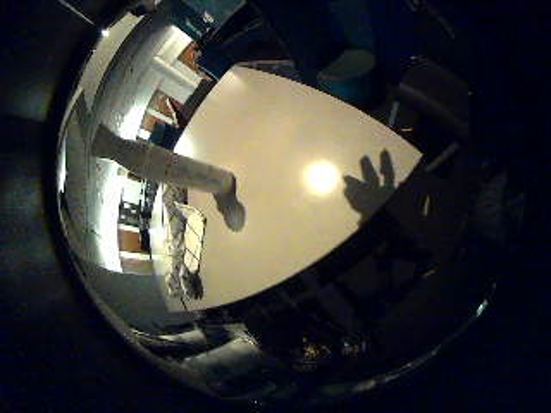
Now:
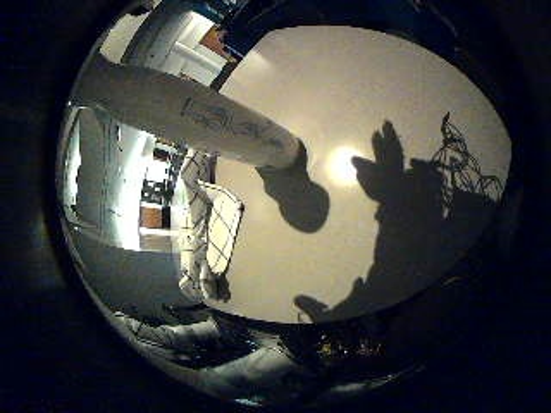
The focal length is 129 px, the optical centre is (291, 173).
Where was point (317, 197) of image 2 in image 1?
[240, 210]
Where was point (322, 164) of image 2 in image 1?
[243, 191]
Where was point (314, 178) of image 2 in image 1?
[239, 199]
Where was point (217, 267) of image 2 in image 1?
[192, 266]
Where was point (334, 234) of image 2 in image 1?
[249, 231]
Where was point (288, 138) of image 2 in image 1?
[223, 176]
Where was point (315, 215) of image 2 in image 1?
[240, 222]
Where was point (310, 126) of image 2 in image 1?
[239, 166]
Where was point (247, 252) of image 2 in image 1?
[210, 252]
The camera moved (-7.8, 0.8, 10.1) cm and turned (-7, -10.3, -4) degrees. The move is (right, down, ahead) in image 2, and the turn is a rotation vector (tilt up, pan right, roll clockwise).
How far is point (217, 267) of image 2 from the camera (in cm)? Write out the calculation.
Same point in image 1: (192, 266)
Lens distortion: too large to triangulate
Depth by eye ≈ 20.0 cm
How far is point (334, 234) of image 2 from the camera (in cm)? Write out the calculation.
Same point in image 1: (249, 231)
Lens distortion: too large to triangulate
Depth by eye ≈ 11.0 cm
